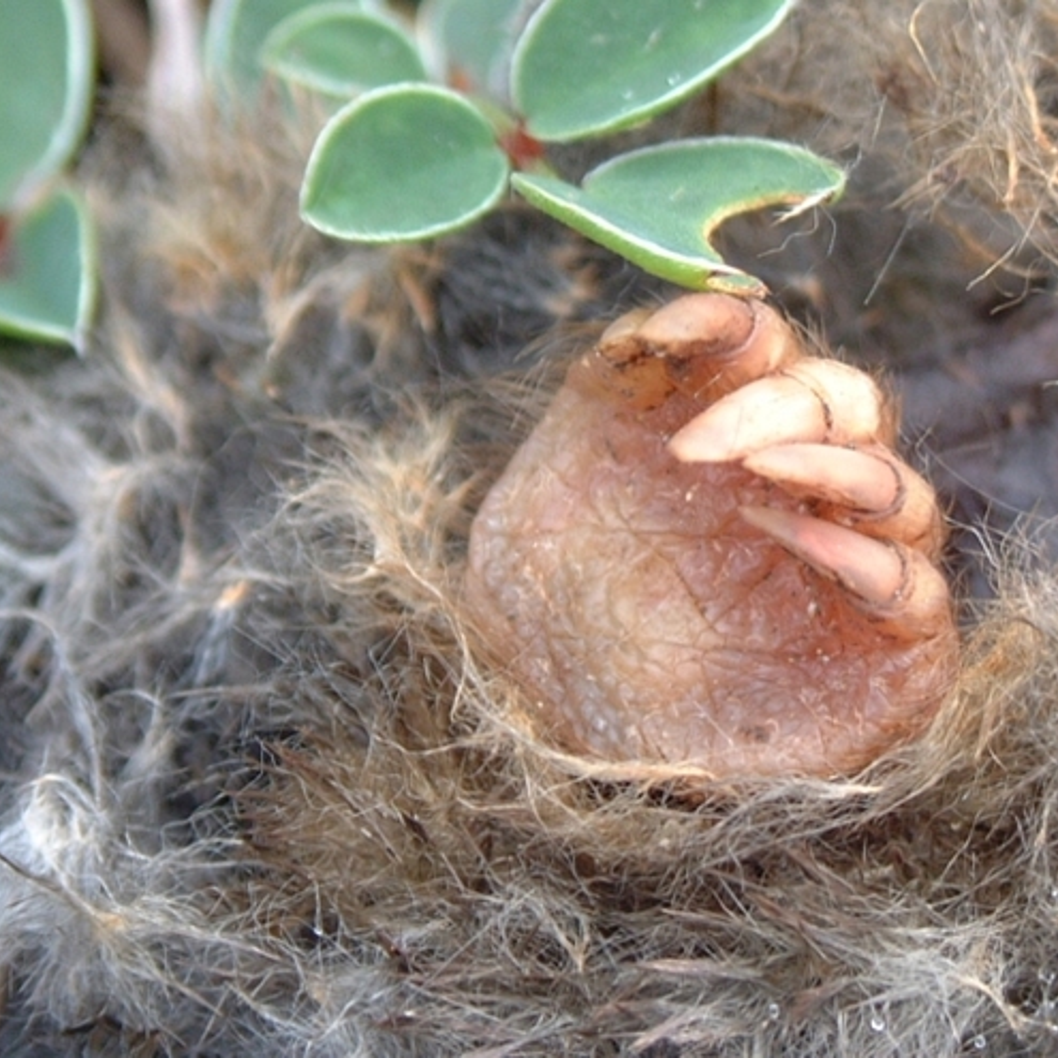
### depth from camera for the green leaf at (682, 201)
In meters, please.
~0.070 m

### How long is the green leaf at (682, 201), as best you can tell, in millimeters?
~10 mm

